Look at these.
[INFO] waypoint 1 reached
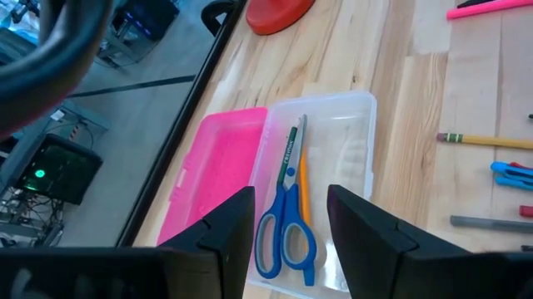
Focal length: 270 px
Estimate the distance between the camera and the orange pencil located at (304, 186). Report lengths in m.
0.304 m.
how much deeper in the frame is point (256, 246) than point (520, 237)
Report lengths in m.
0.092 m.
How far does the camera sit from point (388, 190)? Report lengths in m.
0.268 m.
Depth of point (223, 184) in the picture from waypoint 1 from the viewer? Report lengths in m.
0.386 m.
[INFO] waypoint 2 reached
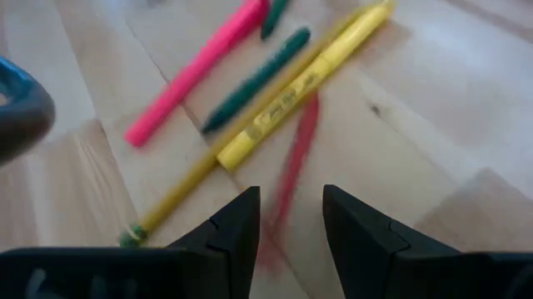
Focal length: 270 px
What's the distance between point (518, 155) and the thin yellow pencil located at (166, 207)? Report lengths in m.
0.151 m.
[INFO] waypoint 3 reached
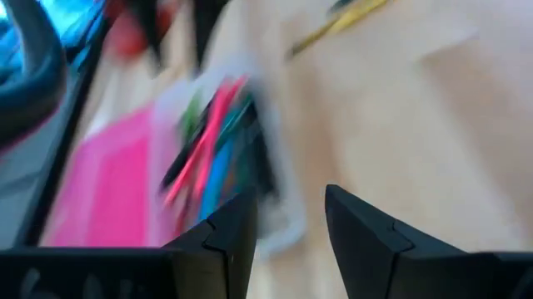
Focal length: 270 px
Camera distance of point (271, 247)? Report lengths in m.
0.220 m.
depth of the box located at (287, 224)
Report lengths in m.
0.222 m.
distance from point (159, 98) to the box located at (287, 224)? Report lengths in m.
0.214 m.
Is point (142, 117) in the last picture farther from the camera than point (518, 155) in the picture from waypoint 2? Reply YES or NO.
YES.
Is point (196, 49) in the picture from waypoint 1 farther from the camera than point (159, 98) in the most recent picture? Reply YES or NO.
YES.
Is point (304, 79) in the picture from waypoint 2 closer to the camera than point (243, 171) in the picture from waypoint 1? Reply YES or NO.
YES.
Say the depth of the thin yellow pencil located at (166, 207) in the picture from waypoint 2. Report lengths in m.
0.121 m.
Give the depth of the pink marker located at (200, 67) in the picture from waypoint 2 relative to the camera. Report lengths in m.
0.159 m.
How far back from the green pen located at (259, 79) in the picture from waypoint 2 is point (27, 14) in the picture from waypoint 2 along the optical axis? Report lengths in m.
0.088 m.
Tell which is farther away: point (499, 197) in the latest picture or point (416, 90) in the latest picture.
Point (416, 90) in the latest picture.
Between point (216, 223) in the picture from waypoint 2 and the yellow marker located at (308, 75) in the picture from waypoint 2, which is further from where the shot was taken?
The yellow marker located at (308, 75) in the picture from waypoint 2.
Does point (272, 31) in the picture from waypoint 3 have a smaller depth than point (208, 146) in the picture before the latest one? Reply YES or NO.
NO.
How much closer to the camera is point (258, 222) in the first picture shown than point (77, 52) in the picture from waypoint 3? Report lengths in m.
0.255 m.
